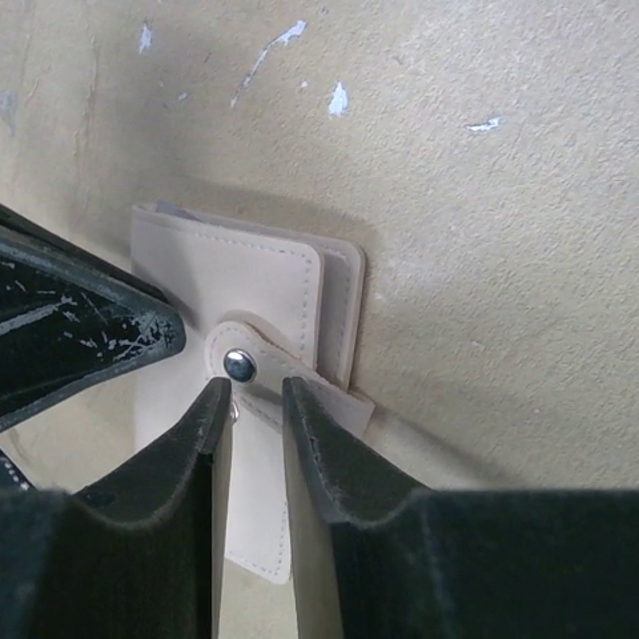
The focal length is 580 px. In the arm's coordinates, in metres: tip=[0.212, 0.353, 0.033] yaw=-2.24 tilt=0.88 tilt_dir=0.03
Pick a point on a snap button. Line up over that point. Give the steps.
Snap button: at (238, 362)
Going straight down, the gripper lands at: (273, 380)
Error right in the picture ~ -0.010 m
Error up in the picture ~ 0.003 m
Picture right, in the arm's axes = (cos(yaw), sin(yaw)) = (cos(-2.24), sin(-2.24)) = (-0.620, -0.784)
Picture up, in the arm's axes = (-sin(yaw), cos(yaw)) = (0.784, -0.620)
Move = error right * picture right + error up * picture up = -0.010 * (-0.620, -0.784) + 0.003 * (0.784, -0.620) = (0.009, 0.006) m
Goal = tip + move = (0.212, 0.353) + (0.009, 0.006) = (0.221, 0.359) m
Length of the move = sqrt(0.009**2 + 0.006**2) = 0.011 m
Lined up before the move (within 0.02 m)? 0.011 < 0.02, so yes
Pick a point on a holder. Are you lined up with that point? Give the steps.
Holder: at (246, 266)
Going straight down, the gripper lands at: (273, 380)
Error right in the picture ~ -0.011 m
Error up in the picture ~ 0.030 m
Picture right, in the arm's axes = (cos(yaw), sin(yaw)) = (cos(-2.24), sin(-2.24)) = (-0.620, -0.784)
Picture up, in the arm's axes = (-sin(yaw), cos(yaw)) = (0.784, -0.620)
Move = error right * picture right + error up * picture up = -0.011 * (-0.620, -0.784) + 0.030 * (0.784, -0.620) = (0.030, -0.010) m
Goal = tip + move = (0.212, 0.353) + (0.030, -0.010) = (0.242, 0.343) m
Length of the move = sqrt(0.030**2 + (-0.010)**2) = 0.032 m
Lined up (within 0.02 m)? 0.032 >= 0.02, so no
